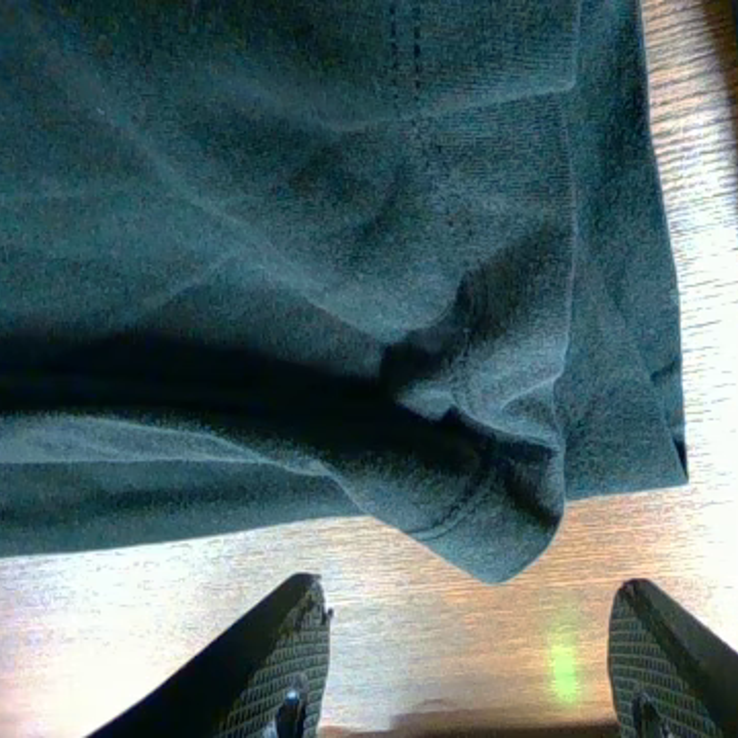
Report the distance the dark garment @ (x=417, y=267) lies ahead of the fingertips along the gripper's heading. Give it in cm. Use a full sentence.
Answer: In the pointing direction, the distance still to close between the jaws and the dark garment @ (x=417, y=267) is 4.8 centimetres.
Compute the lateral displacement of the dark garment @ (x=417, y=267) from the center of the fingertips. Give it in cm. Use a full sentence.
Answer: The off-center distance of the dark garment @ (x=417, y=267) from the gripper centerline is 1.0 centimetres to the left.
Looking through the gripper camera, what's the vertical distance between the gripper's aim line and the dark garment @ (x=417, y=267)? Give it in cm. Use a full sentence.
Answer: Measured in the wrist cam image, the dark garment @ (x=417, y=267)'s vertical distance from the end effector's aim line is 3.6 centimetres up.
